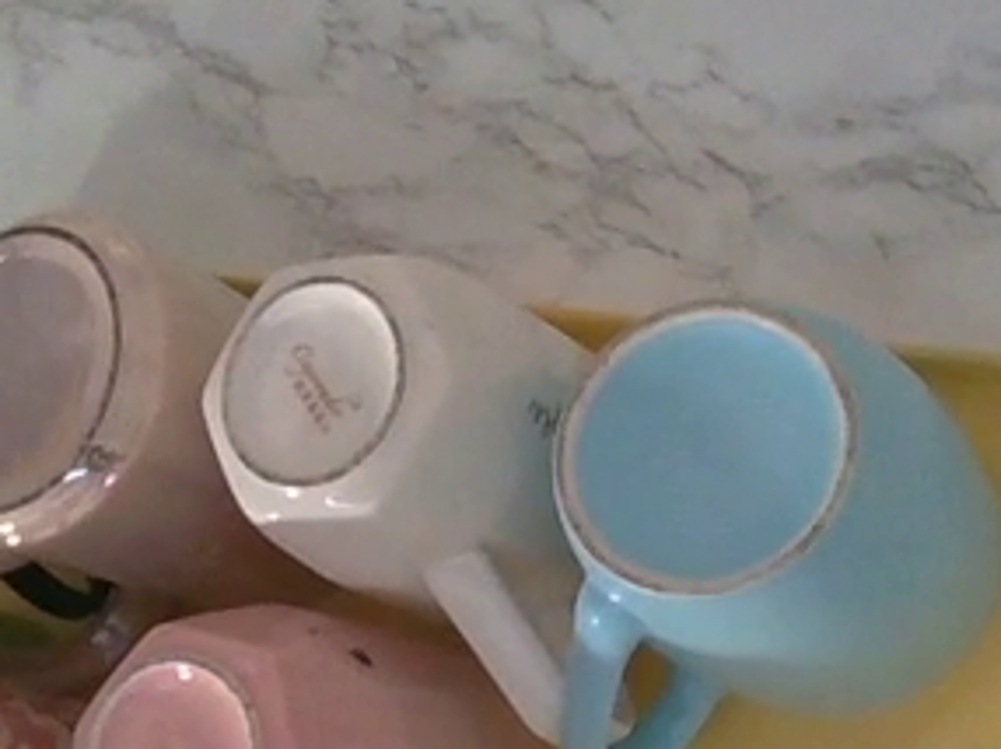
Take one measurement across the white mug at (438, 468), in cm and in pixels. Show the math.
True size: about 7.3 cm
Opposite edges: (352, 587), (544, 324)
Size in the image = sqrt((544 - 352)^2 + (587 - 324)^2) = 326 px
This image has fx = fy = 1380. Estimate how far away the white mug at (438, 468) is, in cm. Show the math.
Distance from the camera = focal length * true size / size in the image = 1380 * 7.3 / 326 = 30.9 cm
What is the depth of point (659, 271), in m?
0.38
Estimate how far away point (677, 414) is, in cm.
25.7
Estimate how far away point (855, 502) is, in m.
0.24
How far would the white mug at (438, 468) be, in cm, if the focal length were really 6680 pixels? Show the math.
Distance from the camera = focal length * true size / size in the image = 6680 * 7.3 / 326 = 149.6 cm
